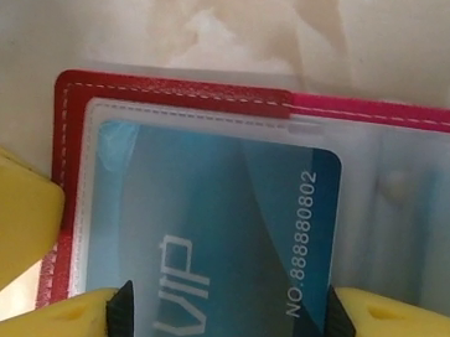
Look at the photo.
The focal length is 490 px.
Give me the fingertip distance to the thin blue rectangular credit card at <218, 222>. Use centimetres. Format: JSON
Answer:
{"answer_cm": 1.7}
